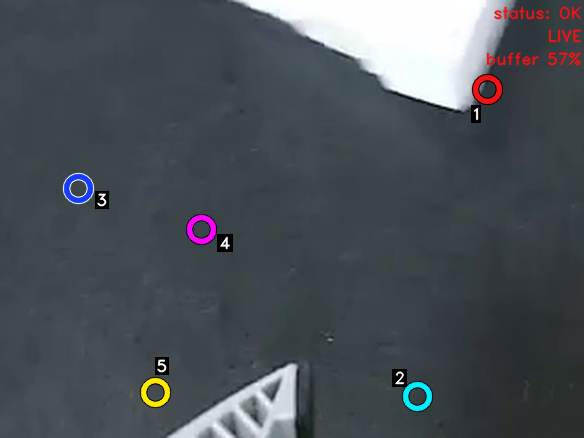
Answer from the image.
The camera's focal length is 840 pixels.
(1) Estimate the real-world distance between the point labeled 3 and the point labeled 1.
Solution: 3.8 in
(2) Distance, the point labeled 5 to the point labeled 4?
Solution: 1.5 in
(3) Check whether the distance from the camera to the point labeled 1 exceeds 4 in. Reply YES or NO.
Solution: YES
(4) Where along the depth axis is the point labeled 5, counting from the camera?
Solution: 7.4 in
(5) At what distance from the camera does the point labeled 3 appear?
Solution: 7.9 in
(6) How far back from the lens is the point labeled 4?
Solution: 7.6 in
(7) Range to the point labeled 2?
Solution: 7.1 in
